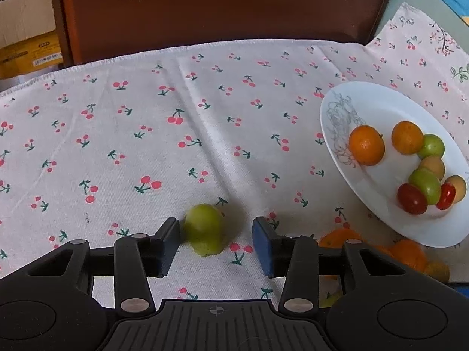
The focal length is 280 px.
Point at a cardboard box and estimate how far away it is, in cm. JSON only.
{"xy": [16, 27], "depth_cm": 28.8}
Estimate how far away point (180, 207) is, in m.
0.18
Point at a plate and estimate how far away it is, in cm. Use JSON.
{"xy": [355, 103], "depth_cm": 26.9}
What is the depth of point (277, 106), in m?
0.26
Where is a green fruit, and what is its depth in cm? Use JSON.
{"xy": [423, 179], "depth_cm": 19.3}
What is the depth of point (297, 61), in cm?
31.7
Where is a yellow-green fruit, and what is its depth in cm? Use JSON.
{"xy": [203, 224], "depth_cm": 15.5}
